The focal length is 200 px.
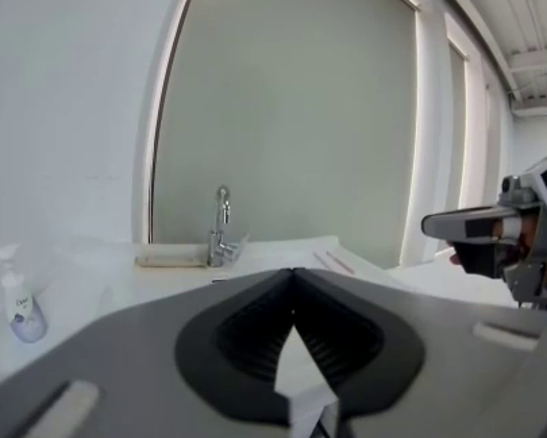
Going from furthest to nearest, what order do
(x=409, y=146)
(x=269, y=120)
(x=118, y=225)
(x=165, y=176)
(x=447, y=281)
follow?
(x=409, y=146), (x=447, y=281), (x=269, y=120), (x=165, y=176), (x=118, y=225)

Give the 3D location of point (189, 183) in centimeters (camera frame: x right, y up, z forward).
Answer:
(-31.1, 12.4, 72.0)

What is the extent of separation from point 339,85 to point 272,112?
0.408 meters

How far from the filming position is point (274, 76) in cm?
70.9

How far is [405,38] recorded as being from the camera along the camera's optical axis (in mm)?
907

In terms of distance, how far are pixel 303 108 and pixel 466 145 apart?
2.074 metres

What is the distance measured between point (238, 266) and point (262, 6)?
1066 millimetres

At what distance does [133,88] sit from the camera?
0.437m

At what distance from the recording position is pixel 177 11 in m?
0.479

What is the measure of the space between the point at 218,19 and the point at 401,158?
1.290 m

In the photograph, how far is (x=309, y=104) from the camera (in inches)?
31.53

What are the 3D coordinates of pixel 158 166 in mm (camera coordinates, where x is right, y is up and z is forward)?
(-417, 172, 667)

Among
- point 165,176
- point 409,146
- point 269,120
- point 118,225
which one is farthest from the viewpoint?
point 409,146

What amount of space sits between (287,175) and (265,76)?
0.431m

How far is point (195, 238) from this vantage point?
2.570 ft

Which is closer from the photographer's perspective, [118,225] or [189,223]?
[118,225]

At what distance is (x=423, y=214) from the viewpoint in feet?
3.998

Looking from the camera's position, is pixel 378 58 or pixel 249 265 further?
pixel 378 58

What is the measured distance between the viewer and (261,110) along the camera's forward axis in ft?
2.407

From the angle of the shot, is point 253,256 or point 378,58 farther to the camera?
point 378,58

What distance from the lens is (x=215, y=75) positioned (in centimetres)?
63.3

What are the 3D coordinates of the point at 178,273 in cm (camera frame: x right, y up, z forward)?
(-26.4, -16.0, 55.8)

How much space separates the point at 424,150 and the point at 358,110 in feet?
2.180
